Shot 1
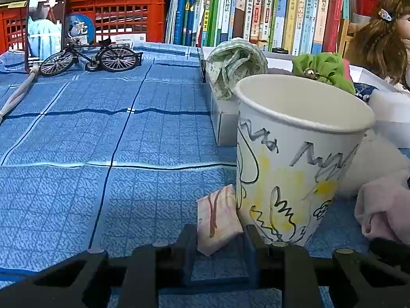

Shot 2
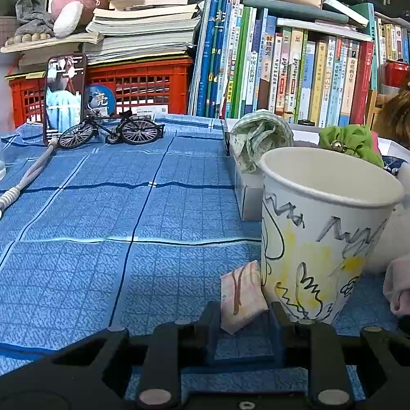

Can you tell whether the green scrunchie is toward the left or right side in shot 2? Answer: Right.
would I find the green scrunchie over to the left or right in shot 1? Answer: Right.
